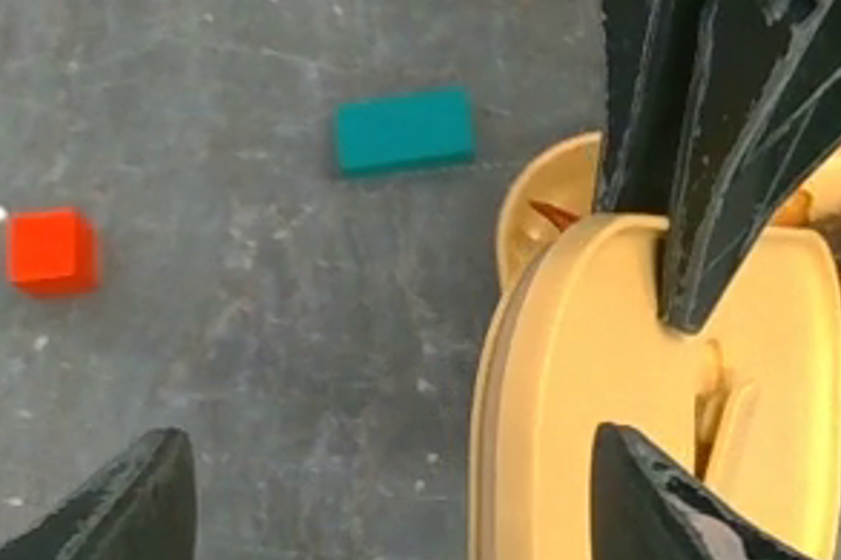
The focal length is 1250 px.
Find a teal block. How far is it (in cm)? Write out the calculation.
Pixel: (397, 133)
Endpoints: (338, 141), (471, 123)
Size in the image = √((471 − 338)² + (141 − 123)²) = 134 px
True size ≈ 5.0 cm
Depth = focal length × true size ÷ size in the image = 1250 × 5.0 ÷ 134 = 46.6 cm
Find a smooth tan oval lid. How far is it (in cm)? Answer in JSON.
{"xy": [727, 392], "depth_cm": 25.9}
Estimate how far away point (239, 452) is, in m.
0.451
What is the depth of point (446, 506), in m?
0.439
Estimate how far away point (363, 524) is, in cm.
44.1
